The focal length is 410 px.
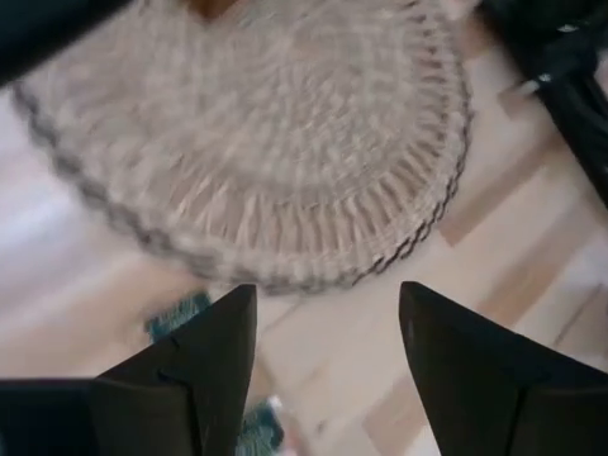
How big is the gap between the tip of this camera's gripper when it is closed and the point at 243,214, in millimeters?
180

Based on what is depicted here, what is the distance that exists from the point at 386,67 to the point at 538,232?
0.214m

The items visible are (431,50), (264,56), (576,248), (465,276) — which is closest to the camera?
(264,56)

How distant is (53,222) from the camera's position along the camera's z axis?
23.6 cm

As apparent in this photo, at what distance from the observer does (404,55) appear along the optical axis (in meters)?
0.371

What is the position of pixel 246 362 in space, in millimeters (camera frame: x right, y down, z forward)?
(-13, 30, 91)

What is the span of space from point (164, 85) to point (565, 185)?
400mm

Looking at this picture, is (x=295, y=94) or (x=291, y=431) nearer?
(x=291, y=431)

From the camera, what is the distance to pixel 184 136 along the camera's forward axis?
27.5 cm

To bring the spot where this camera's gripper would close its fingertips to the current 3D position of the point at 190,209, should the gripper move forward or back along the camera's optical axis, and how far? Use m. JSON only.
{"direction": "forward", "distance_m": 0.157}

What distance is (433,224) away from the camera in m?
0.347

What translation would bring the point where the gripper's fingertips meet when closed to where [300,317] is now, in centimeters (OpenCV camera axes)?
(-1.0, 4.2, 17.4)

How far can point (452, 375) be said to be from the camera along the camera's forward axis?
7.8cm

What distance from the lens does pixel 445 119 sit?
0.375 metres

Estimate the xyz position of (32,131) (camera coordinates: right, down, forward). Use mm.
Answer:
(-162, -58, 239)

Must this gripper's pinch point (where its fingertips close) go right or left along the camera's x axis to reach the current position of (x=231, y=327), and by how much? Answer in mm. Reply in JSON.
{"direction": "left", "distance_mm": 21}

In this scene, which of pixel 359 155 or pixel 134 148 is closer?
pixel 134 148

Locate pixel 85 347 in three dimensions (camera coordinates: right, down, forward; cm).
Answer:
(-12.5, 6.8, 22.9)

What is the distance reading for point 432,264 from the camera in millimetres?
338

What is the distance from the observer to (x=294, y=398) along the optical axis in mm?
269

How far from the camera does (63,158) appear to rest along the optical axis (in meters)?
0.242

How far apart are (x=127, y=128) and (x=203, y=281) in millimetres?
111

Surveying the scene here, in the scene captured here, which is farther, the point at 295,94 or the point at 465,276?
the point at 465,276

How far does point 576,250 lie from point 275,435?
0.349 metres

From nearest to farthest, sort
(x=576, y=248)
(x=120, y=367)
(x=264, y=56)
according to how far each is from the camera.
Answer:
(x=120, y=367) < (x=264, y=56) < (x=576, y=248)

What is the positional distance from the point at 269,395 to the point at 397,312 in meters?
0.116

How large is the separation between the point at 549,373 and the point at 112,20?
1.034 ft
